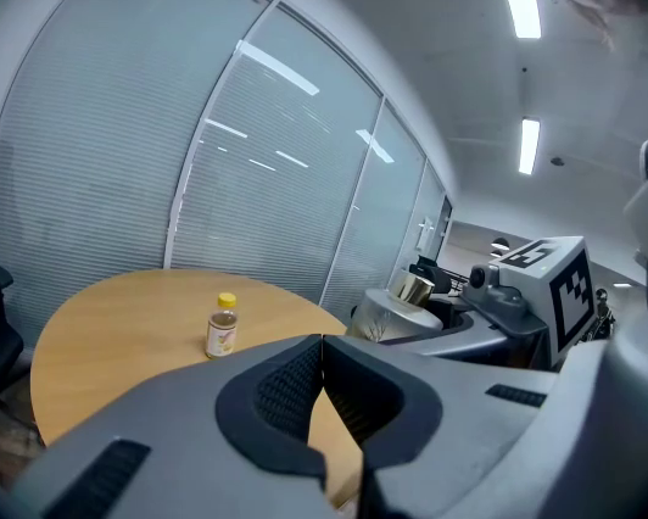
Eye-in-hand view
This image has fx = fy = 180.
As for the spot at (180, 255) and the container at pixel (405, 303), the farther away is the spot at (180, 255).
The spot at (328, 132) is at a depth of 104.1 centimetres.
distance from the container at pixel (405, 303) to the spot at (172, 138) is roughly 101.7 centimetres
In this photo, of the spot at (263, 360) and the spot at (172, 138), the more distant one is the spot at (172, 138).
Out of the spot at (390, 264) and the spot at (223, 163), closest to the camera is the spot at (223, 163).
